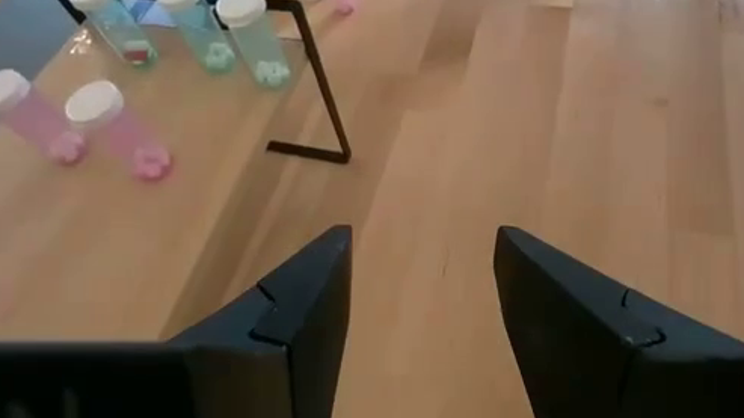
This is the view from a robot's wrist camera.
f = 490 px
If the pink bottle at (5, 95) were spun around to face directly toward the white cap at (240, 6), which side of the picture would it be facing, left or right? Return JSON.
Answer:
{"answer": "right"}
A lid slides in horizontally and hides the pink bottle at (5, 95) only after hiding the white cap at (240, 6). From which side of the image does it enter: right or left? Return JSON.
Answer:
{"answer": "right"}
